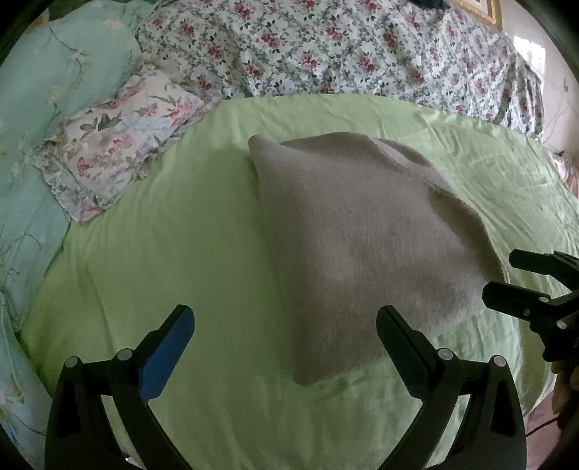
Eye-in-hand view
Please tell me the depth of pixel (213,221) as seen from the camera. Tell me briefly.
Measured from the camera, pixel (213,221) is 11.1in away.
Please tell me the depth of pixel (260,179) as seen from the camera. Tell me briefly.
Measured from the camera, pixel (260,179) is 11.1in away.
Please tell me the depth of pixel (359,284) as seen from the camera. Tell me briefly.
Measured from the camera, pixel (359,284) is 7.2in away.
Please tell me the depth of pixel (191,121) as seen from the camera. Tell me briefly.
Measured from the camera, pixel (191,121) is 17.3in away.
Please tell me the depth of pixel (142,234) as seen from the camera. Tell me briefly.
Measured from the camera, pixel (142,234) is 11.0in away.
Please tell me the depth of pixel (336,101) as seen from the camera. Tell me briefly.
Measured from the camera, pixel (336,101) is 18.2in away.
